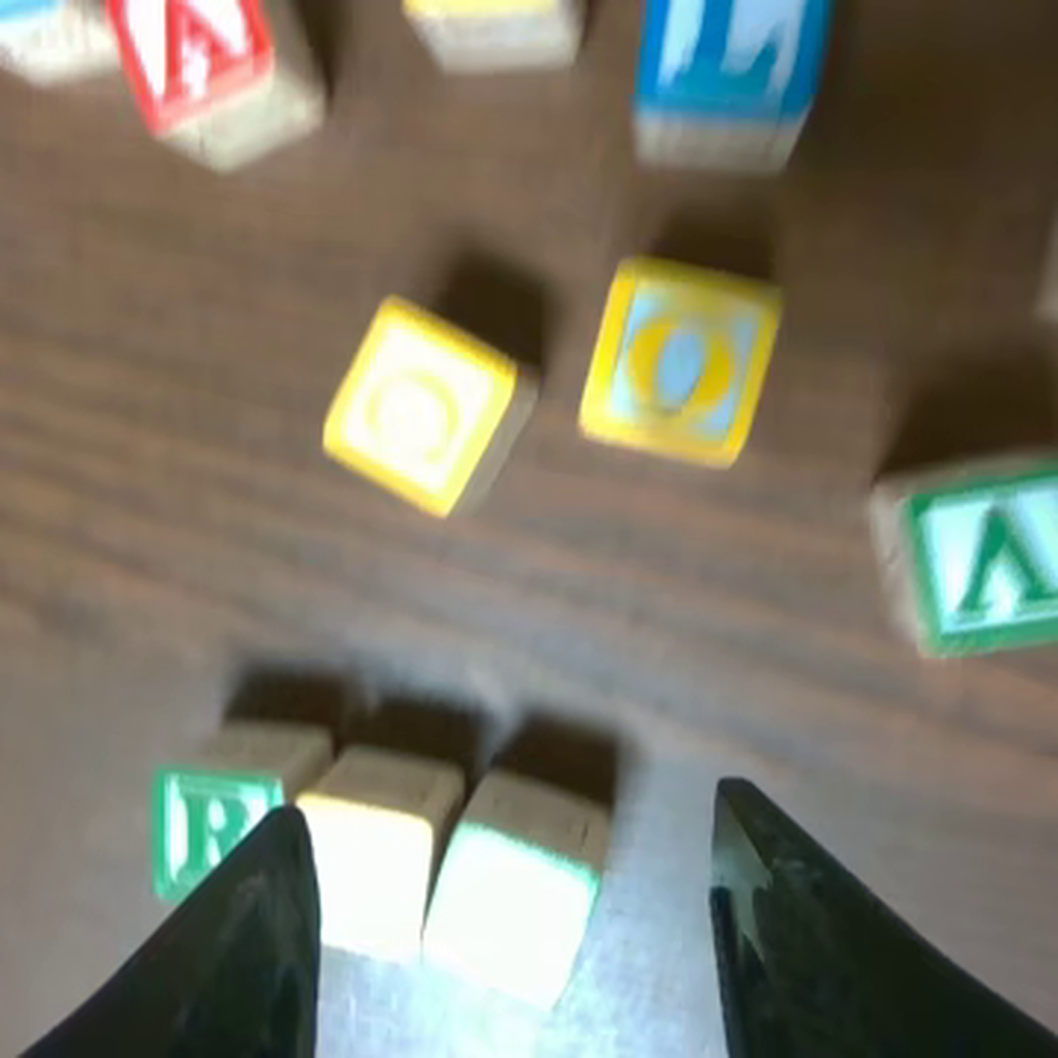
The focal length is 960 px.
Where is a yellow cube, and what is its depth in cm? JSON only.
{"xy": [692, 318], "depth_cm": 16.8}
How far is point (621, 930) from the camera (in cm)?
21.3
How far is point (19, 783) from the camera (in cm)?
24.3
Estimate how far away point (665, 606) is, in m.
0.204
